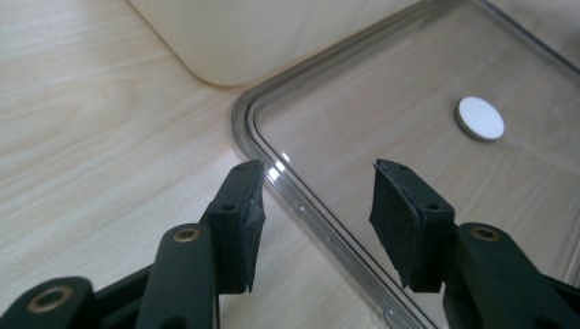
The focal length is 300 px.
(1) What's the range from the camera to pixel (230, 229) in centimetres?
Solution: 7.3 cm
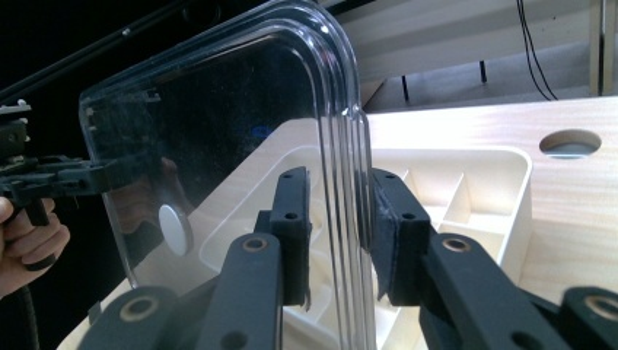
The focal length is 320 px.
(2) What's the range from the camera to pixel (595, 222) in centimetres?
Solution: 26.0 cm
